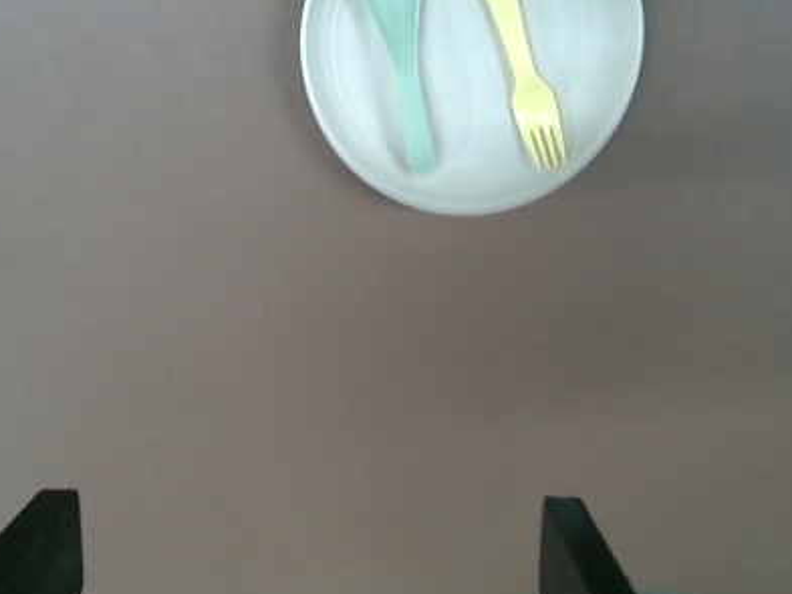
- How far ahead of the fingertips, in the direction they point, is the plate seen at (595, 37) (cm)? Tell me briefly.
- Close to 32.5cm.
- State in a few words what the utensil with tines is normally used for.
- Picking up and eating food
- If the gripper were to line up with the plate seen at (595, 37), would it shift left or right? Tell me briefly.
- Should be right.
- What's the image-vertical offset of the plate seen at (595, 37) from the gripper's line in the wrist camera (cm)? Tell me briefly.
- Move 16.2cm up.
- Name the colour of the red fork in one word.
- Yellow
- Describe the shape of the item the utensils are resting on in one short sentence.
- It is round.
